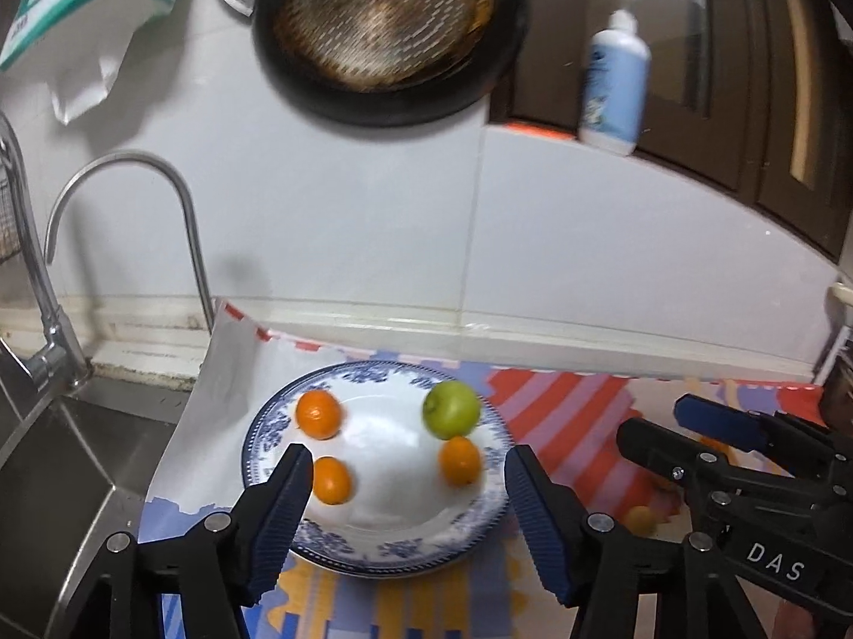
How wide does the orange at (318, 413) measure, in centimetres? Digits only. 3.8
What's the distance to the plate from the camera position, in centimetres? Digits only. 23.7
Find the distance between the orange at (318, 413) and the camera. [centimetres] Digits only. 28.0
